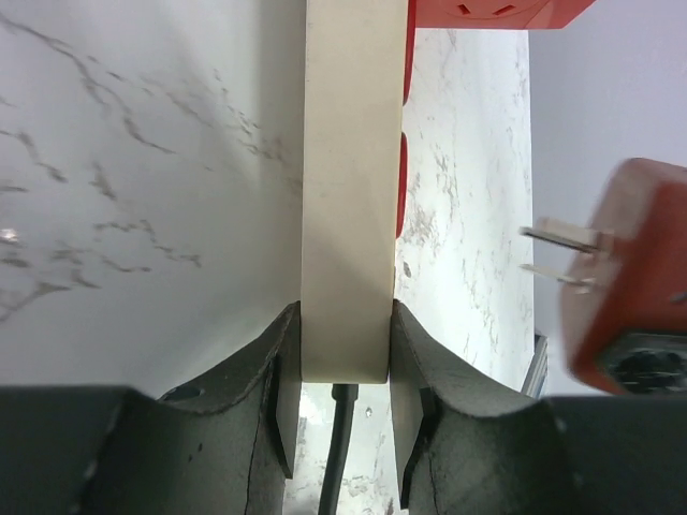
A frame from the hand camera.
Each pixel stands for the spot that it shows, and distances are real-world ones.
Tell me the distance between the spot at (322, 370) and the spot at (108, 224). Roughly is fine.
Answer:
3 inches.
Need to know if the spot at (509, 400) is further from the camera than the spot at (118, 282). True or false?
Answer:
False.
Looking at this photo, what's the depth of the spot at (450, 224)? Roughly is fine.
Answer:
11 inches.
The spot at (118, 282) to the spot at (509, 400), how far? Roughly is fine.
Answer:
4 inches.
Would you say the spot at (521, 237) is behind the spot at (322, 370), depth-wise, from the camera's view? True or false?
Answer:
True.
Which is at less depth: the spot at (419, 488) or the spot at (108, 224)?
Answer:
The spot at (419, 488).
